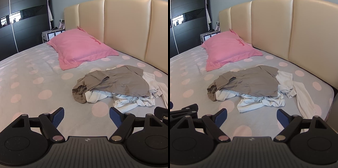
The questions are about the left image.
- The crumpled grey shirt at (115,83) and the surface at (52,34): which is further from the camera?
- The surface at (52,34).
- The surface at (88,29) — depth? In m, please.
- 1.059 m.
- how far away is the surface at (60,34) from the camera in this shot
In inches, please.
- 40.3 in.
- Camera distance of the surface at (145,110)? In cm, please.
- 34.9 cm.
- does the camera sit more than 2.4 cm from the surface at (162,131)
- Yes.
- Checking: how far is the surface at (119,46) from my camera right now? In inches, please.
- 32.4 in.
